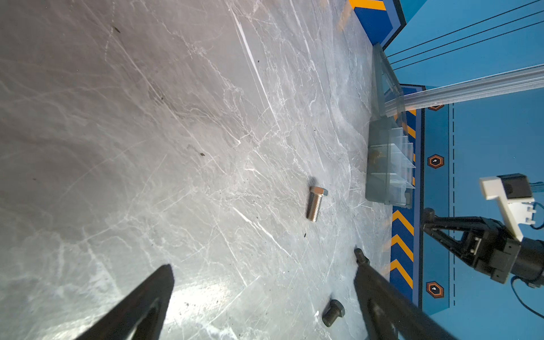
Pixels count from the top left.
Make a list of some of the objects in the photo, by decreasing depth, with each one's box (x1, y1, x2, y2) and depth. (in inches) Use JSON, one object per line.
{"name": "clear plastic box", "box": [366, 45, 416, 206], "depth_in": 17.8}
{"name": "black bolt", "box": [322, 299, 345, 327], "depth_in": 13.1}
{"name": "silver metal bolt", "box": [307, 186, 328, 222], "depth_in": 11.5}

